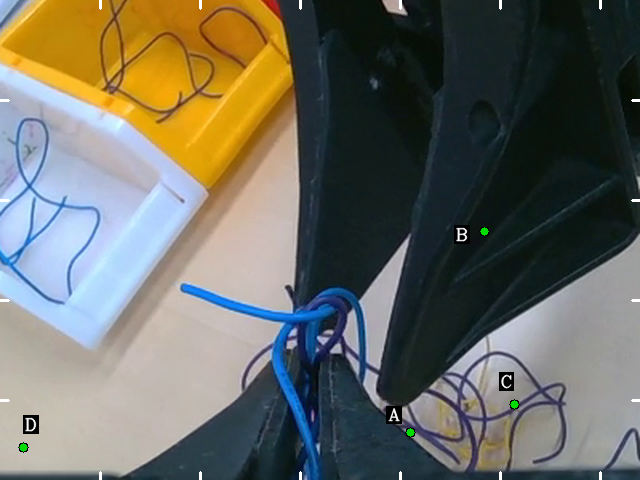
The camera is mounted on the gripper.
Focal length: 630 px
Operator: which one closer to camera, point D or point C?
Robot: Point C.
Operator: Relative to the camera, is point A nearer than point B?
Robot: Yes.
